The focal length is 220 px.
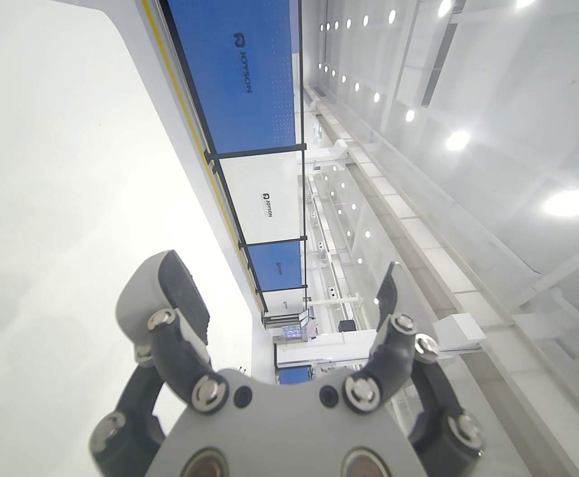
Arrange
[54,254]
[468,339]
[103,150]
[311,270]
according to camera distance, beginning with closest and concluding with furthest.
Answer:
[54,254]
[103,150]
[468,339]
[311,270]

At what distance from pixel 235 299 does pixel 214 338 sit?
23.6 cm

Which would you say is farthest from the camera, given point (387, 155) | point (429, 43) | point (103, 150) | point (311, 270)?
point (311, 270)

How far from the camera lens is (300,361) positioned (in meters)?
3.792

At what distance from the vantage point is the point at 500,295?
2.508 meters

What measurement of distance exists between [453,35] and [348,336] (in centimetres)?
467.2

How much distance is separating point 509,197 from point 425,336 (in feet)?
10.787

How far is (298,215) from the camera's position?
2360 mm

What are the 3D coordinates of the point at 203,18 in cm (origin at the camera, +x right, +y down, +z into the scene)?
(-61.1, -176.4, 149.0)

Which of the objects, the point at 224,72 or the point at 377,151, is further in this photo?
the point at 377,151

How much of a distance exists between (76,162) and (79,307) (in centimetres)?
15.1

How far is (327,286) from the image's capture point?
209.83 inches

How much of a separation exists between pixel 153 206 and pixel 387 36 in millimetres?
5463

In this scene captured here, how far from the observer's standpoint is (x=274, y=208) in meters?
2.290

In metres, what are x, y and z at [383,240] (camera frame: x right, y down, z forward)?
(2.228, -0.225, 4.590)

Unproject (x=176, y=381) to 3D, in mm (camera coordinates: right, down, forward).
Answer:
(-35, 42, 66)

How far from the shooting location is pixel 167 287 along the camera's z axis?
0.089 m

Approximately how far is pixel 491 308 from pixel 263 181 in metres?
3.390

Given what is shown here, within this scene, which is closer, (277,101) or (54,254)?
(54,254)

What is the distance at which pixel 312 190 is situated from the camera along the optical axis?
6.372m

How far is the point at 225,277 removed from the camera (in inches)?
27.12

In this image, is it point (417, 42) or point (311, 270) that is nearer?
point (417, 42)

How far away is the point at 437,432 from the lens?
61 millimetres
